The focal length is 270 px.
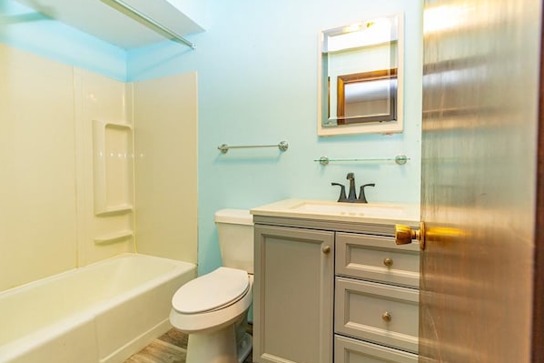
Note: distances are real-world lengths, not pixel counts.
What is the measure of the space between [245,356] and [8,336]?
52.5 inches

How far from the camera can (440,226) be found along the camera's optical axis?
47cm

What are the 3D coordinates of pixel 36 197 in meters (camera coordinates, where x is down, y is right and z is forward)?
(0.11, -1.52, 1.74)

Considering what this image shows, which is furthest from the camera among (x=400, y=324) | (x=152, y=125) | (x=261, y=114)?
(x=152, y=125)

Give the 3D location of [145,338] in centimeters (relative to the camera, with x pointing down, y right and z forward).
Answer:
(97, -78, 167)

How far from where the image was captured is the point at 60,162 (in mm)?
1864

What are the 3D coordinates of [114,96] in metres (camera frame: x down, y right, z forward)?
(-0.69, -1.29, 2.22)

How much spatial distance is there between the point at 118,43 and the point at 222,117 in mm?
1139

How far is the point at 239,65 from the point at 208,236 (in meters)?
1.26

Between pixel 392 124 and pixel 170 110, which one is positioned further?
pixel 170 110

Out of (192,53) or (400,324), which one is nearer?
(400,324)

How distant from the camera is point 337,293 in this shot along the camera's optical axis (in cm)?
119

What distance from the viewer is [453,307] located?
1.19ft

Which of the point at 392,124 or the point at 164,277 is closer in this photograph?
the point at 392,124

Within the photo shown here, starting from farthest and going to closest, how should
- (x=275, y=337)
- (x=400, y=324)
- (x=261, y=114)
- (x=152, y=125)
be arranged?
1. (x=152, y=125)
2. (x=261, y=114)
3. (x=275, y=337)
4. (x=400, y=324)

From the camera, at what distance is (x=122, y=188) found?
2276 mm

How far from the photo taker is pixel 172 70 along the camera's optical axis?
2.15m

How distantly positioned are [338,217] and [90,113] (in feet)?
6.52

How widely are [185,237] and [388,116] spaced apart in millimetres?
1658

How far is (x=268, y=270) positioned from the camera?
133cm

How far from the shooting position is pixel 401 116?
1.47 m

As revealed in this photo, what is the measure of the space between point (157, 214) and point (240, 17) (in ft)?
5.29

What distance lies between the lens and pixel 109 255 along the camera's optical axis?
218 centimetres
